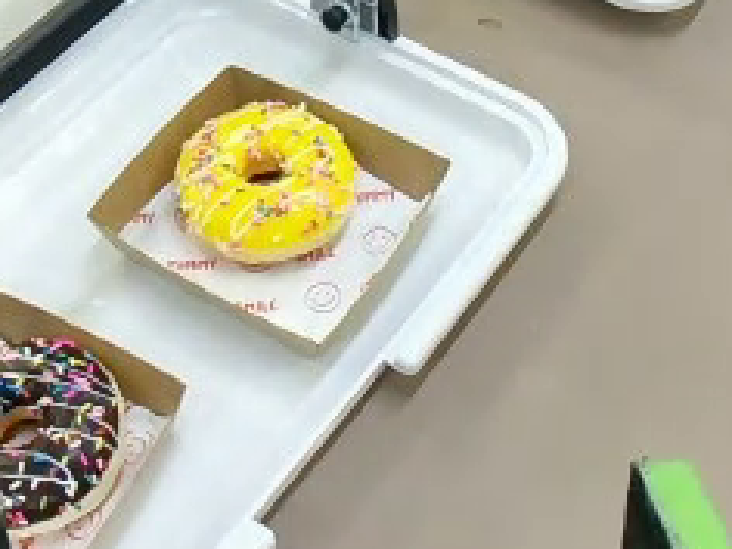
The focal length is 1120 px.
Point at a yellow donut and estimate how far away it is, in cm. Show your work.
Location: (268, 172)
Edges: (175, 183), (355, 183)
Size in pixels = 355 - 175 = 180 px
Real size: about 9.2 cm
Distance from the camera = focal length * real size / size in pixels = 1120 * 9.2 / 180 = 57.2 cm
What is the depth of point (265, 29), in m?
0.668
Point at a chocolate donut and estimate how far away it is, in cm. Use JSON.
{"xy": [20, 441], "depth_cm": 47.3}
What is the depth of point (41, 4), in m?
0.450
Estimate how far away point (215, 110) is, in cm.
61.2
